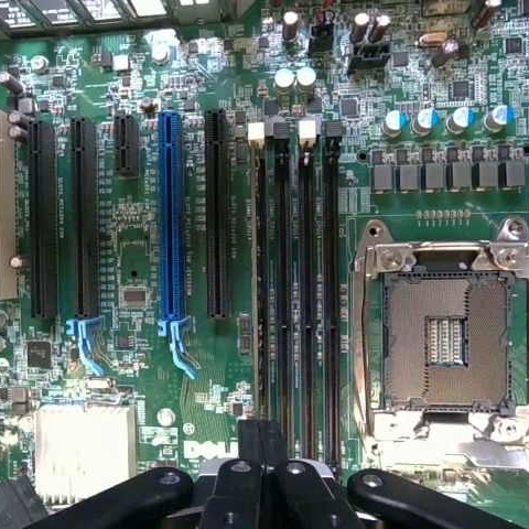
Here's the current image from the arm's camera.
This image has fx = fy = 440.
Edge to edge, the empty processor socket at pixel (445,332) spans 49mm.
